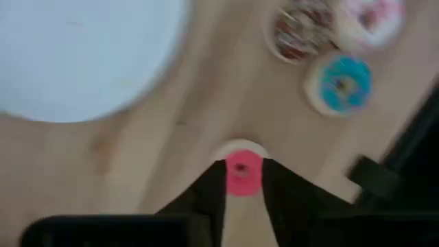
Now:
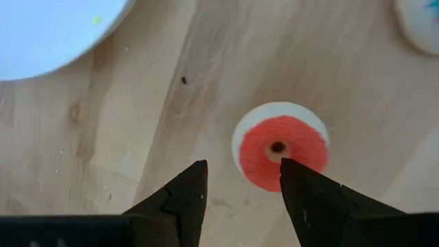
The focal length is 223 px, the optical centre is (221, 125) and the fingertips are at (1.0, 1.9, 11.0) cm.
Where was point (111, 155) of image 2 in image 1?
[123, 173]
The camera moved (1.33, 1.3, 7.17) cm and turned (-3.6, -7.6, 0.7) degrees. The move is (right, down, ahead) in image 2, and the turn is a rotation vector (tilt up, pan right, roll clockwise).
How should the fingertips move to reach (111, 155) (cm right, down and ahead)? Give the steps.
In image 1: (123, 173)
Lens distortion: small
With the camera's turn undone = (123, 173) rotated by (3.6, 7.6, -0.7) degrees = (158, 158)
Parallax in x = 158 - 111 = 47 px
Pixels from centre = 158 - 221 = -63 px
Depth = (focal length × move right - pixels from centre × move ahead) / parallax = (223 × 1.33 - (-63) × 7.17) / 47 = (296.59 - (-451.71)) / 47 = 748.3 / 47 = 15.9 cm
Right of the camera = (x - centre x) × depth / focal length = (111 - 221) × 15.9 / 223 = -7.8 cm
Down from the camera = (y - centre y) × depth / focal length = (155 - 125) × 15.9 / 223 = 2.1 cm
Offset = (right, down, depth) - fingertips = (-7.8, 2.1, 15.9) - (1.0, 1.9, 11.0) = (-8.8, 0.2, 4.9) cm
Between the fingers? no
